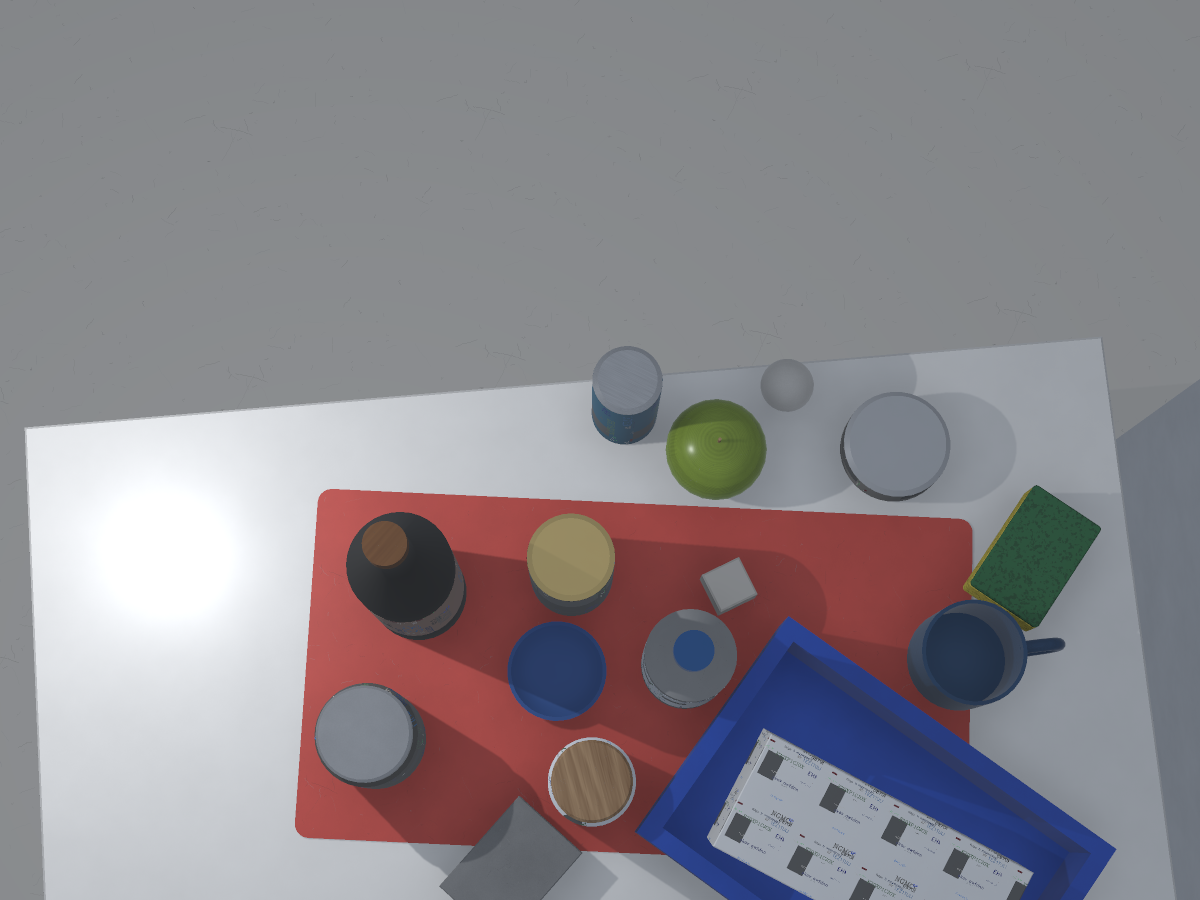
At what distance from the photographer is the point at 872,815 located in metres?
1.554

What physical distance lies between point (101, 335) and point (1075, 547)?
1.449 m

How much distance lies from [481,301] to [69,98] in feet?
1.969

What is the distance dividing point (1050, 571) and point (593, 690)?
37.1cm

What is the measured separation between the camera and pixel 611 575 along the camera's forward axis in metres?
1.579

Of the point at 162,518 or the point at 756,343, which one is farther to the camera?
the point at 756,343

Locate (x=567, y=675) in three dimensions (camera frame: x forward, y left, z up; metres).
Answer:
(1.672, 0.026, -0.179)

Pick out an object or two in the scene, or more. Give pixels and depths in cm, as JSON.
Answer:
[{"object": "box", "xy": [850, 836], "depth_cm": 155.2}, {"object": "bottle", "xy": [406, 575], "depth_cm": 145.2}]

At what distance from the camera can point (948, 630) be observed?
66.15 inches

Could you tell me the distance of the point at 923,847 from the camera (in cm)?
155.4

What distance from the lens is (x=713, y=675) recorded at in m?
1.560

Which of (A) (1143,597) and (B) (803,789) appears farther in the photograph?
(A) (1143,597)

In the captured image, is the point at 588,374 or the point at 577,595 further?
the point at 588,374

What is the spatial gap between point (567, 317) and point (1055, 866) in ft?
3.982

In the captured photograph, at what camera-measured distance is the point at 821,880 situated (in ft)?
5.085

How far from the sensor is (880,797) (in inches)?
61.20

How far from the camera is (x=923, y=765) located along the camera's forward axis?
5.454 ft

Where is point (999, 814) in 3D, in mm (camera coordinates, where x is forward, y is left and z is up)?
(1656, -314, -287)
